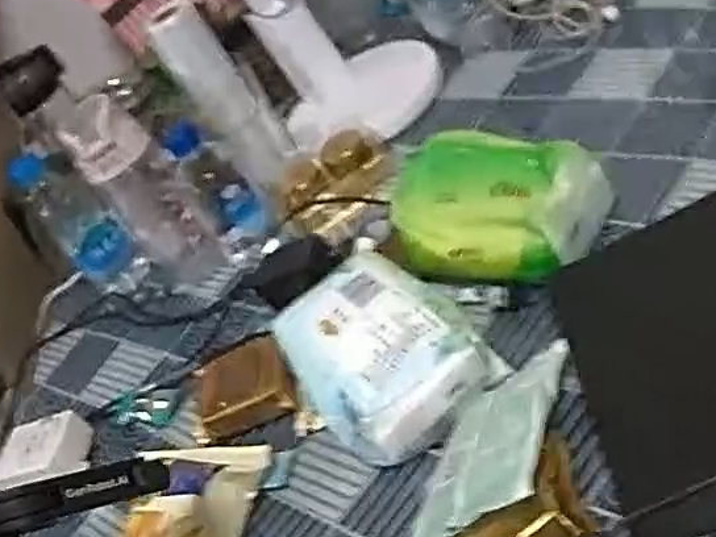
If an editor dragged the two together until they overlapped, respecting occlusion by depth, which of the green tissue pack at (482, 205) or the white desk lamp at (387, 87) would stay fully visible?
The green tissue pack.
With pixel rows counted downward from the top edge, which has the smaller row number, the green tissue pack at (482, 205) or the white desk lamp at (387, 87)?
The white desk lamp.
If the green tissue pack at (482, 205) gets towed away from the middle of the image, which side goes first, right or left?
Right.
Suppose a laser rangefinder on the camera measures both. Which reflection returns later, the green tissue pack at (482, 205) or the white desk lamp at (387, 87)?
The white desk lamp.
Which is nearer to bumping into the bottom border of the picture: the white desk lamp at (387, 87) or the green tissue pack at (482, 205)?
The green tissue pack.
